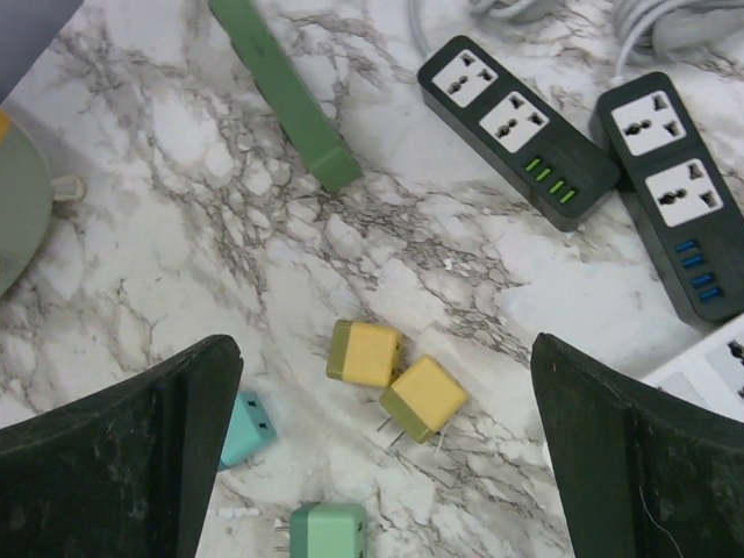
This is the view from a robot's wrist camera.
- the yellow plug at 365,349 width estimate: 0.05 m
- breadth of the black power strip at 543,156: 0.05 m
- 3D distance between the teal plug at 327,531 and the yellow plug at 365,349: 0.12 m
